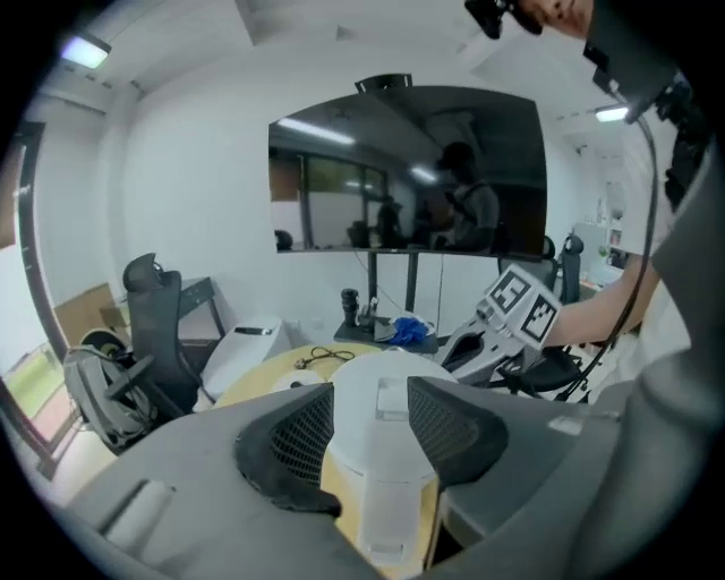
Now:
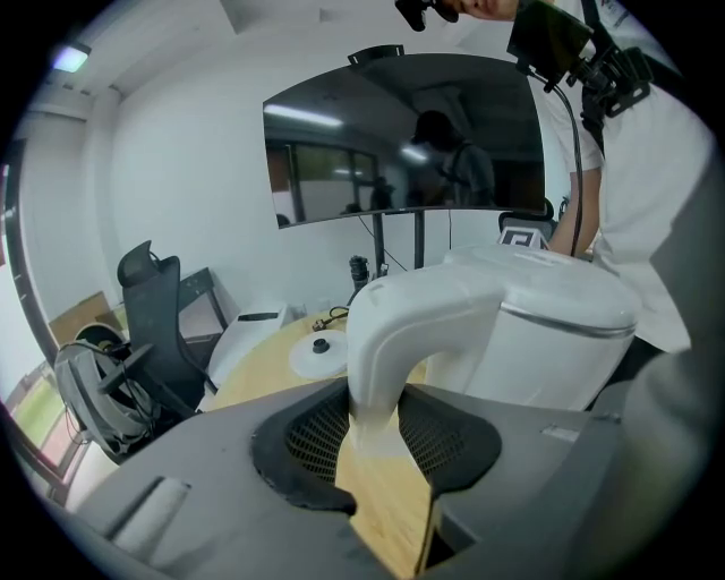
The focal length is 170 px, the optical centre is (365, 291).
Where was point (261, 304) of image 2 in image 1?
[257, 317]
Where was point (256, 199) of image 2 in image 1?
[260, 219]
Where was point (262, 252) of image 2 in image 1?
[262, 269]
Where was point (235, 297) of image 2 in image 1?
[233, 307]
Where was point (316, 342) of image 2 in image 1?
[294, 382]
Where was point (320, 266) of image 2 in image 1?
[316, 288]
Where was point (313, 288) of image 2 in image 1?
[308, 307]
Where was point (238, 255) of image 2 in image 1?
[239, 269]
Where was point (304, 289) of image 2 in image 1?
[299, 307]
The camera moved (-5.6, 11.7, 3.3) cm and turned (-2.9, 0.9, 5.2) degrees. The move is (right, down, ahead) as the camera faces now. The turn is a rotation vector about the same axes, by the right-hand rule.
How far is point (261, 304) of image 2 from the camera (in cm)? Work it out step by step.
Match in image 1: (257, 317)
Lens distortion: too large to triangulate
Depth by eye ≈ 108.4 cm
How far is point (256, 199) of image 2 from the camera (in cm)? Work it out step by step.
Match in image 1: (260, 219)
Lens distortion: too large to triangulate
Depth by eye ≈ 86.0 cm
